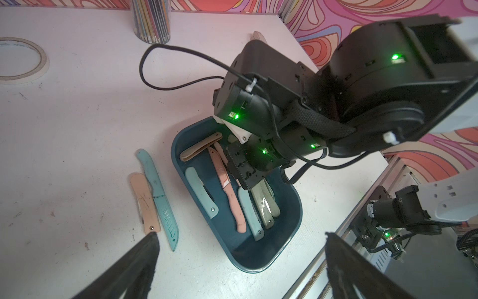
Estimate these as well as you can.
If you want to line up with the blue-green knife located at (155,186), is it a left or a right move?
left
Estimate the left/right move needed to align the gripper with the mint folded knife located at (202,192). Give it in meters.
0.066 to the left
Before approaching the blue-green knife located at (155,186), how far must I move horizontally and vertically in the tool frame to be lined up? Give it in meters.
0.140 to the left; 0.094 down
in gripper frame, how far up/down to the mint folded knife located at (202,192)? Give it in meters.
0.115 down
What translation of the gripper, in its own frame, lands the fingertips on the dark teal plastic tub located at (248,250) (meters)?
0.016 to the right; 0.193 down; 0.121 forward
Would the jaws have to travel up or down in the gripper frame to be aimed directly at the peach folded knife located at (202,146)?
down
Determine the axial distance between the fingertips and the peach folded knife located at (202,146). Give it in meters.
0.230
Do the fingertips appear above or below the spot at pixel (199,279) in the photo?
above
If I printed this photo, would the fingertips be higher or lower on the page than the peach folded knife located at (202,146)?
lower
